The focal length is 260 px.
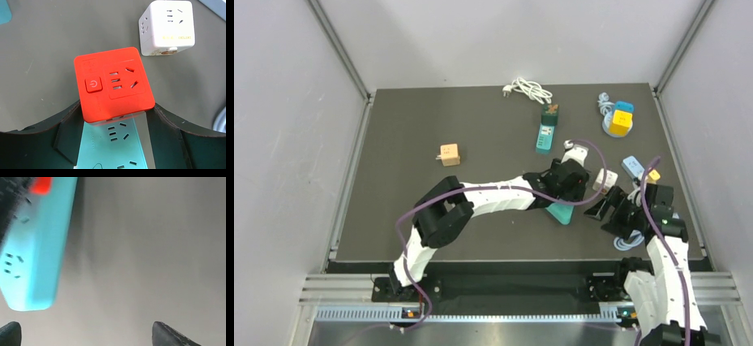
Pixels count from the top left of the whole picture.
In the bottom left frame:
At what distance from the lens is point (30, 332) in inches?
13.45

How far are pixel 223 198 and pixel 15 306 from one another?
161 mm

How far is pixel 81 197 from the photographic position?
22.3 centimetres

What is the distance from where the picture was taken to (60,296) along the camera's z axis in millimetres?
278

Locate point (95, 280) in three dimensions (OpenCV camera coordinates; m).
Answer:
(-0.016, 0.018, 0.241)

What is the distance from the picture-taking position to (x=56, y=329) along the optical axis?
30.3 centimetres

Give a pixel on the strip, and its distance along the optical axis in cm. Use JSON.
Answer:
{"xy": [37, 263], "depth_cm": 18.8}

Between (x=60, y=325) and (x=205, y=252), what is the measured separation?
0.188 meters

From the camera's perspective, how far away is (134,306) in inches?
8.82

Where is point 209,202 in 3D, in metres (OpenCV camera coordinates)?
(0.058, -0.035, 0.167)

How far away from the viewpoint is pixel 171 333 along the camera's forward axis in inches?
4.72

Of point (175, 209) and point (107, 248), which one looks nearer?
point (175, 209)

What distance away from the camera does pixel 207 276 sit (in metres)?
0.180

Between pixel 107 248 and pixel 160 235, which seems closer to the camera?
pixel 160 235

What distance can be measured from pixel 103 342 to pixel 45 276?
106mm

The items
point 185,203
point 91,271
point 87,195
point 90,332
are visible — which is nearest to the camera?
point 185,203

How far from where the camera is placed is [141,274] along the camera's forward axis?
0.690ft

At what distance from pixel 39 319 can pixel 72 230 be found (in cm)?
13.9
